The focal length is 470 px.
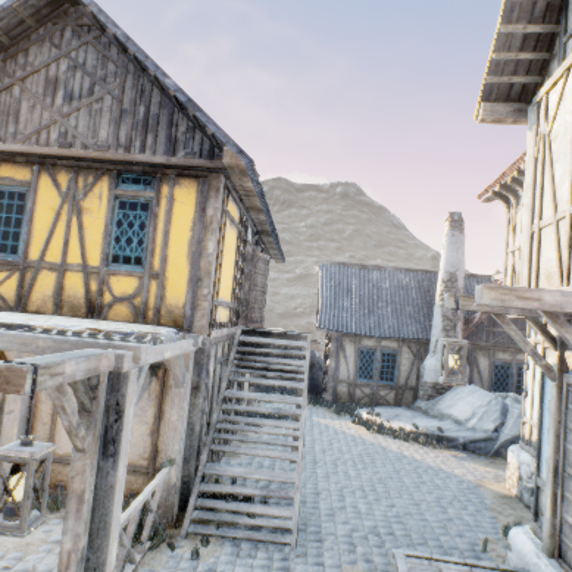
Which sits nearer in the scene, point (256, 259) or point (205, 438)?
point (205, 438)

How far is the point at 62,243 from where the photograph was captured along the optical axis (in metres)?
8.40

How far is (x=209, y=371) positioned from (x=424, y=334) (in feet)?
40.6

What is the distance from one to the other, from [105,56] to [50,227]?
3193 mm

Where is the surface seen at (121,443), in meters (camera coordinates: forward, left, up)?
(5.01, 1.74, -1.66)

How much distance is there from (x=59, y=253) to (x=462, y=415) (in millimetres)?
13107

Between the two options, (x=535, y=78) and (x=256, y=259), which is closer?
(x=535, y=78)

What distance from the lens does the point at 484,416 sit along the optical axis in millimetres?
14954

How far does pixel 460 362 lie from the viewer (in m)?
5.82

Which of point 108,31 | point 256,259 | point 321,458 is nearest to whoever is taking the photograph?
point 108,31

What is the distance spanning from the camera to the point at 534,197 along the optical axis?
659 cm

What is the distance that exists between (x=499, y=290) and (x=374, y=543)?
5294 mm

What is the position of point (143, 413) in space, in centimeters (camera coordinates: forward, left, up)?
(819, 247, -221)

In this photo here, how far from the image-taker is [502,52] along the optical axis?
704cm

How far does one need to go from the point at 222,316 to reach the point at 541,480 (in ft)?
20.4

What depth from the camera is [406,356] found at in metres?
19.1

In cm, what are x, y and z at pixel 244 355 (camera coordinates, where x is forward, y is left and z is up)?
(1153, 100, -168)

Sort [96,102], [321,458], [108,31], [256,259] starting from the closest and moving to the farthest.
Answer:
[108,31] → [96,102] → [321,458] → [256,259]

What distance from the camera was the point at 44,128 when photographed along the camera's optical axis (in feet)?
27.1

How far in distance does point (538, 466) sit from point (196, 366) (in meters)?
5.38

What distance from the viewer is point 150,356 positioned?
18.6 ft

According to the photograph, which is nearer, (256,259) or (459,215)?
(256,259)

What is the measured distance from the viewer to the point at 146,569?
6.29 m
